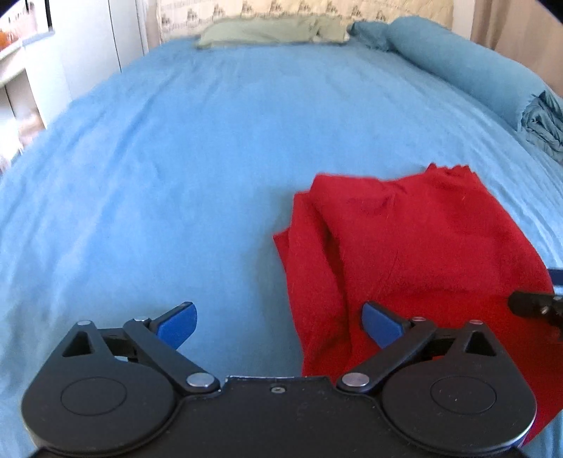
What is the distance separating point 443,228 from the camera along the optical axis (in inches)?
7.16

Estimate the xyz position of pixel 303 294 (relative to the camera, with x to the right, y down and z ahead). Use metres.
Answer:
(0.014, 0.029, 0.150)

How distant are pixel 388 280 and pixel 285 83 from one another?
47.1 cm

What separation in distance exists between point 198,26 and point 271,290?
1571 mm

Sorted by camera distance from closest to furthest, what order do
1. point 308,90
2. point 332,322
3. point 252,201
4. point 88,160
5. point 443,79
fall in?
point 332,322, point 252,201, point 88,160, point 308,90, point 443,79

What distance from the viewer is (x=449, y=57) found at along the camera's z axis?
546 mm

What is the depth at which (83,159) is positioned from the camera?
11.64 inches

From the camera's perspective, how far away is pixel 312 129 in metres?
0.31

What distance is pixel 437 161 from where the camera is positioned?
27.8 centimetres

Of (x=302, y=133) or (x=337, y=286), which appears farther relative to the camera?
(x=302, y=133)

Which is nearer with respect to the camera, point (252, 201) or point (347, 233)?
point (347, 233)

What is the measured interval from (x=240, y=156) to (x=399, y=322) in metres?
0.23

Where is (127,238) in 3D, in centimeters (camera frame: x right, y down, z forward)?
(-12.8, -0.5, 19.3)

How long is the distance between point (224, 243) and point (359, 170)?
6.22 inches

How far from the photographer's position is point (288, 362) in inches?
5.36

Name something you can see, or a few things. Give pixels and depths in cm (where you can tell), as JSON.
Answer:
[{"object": "rolled teal blanket", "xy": [474, 73]}, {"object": "blue bed sheet", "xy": [158, 175], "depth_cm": 25.0}, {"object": "green pillow", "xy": [271, 31], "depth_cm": 84.6}, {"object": "red garment", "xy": [404, 246], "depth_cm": 16.7}]

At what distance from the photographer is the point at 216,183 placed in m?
0.24

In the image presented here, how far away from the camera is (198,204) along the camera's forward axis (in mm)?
219
